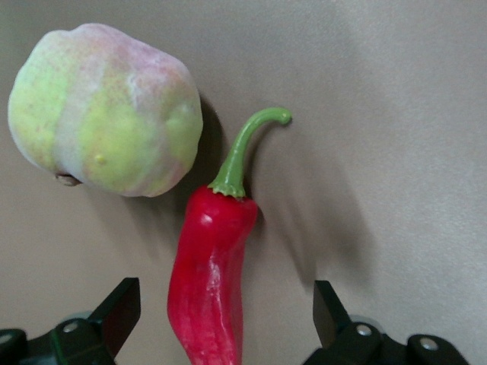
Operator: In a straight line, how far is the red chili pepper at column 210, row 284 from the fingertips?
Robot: approx. 38 millimeters
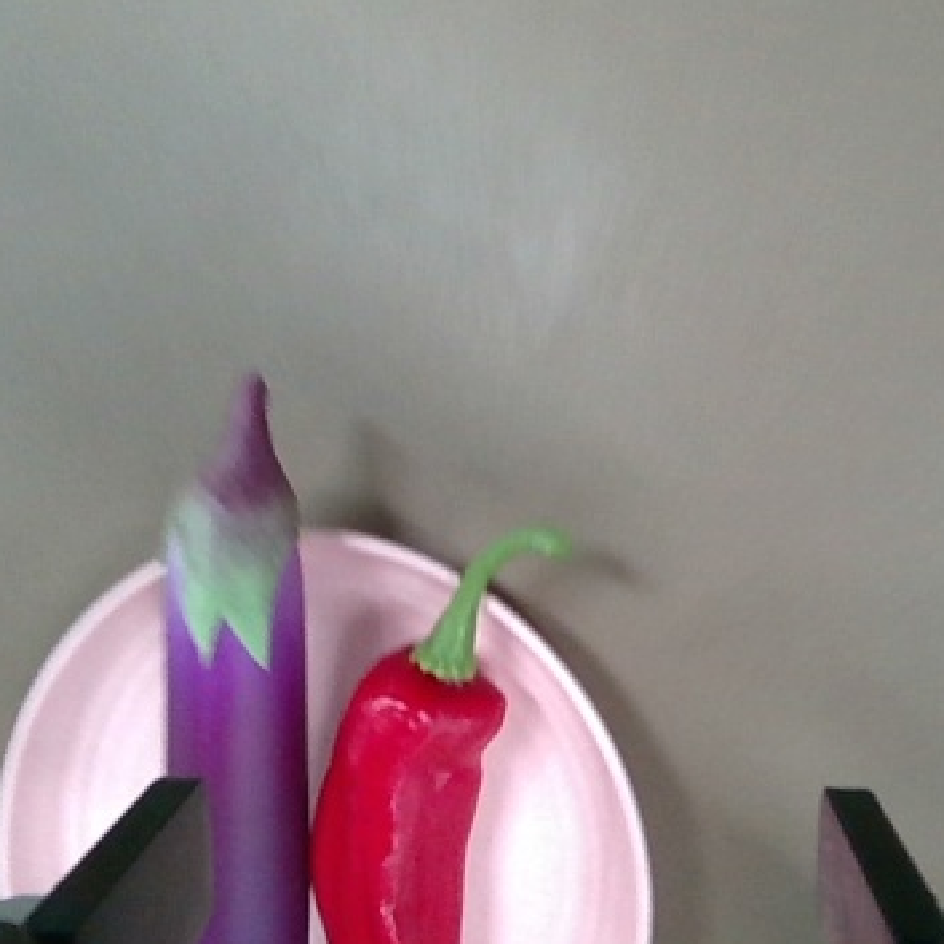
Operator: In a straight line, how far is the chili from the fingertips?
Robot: approx. 130 millimeters
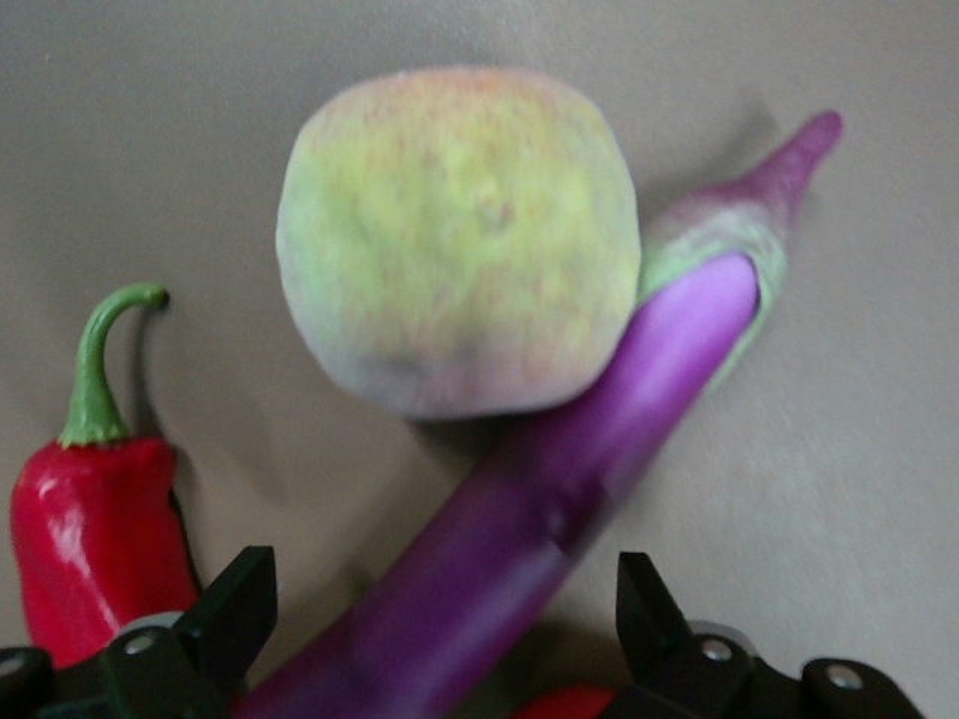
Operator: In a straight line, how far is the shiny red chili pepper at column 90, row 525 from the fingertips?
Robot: approx. 101 millimeters
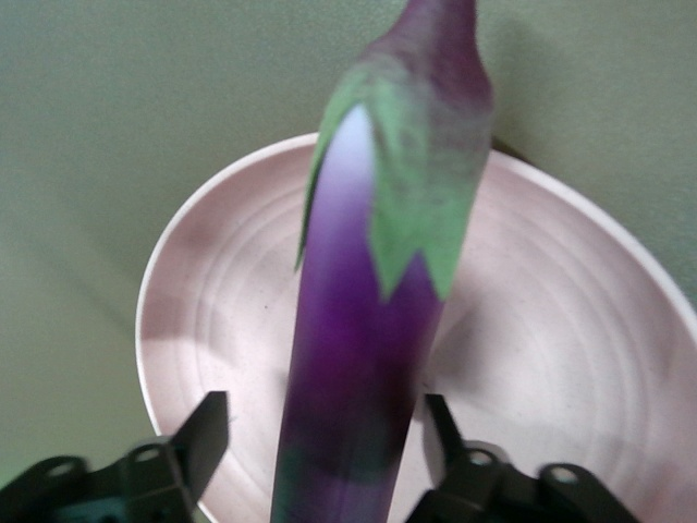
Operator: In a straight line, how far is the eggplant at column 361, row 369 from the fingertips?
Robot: approx. 75 millimeters
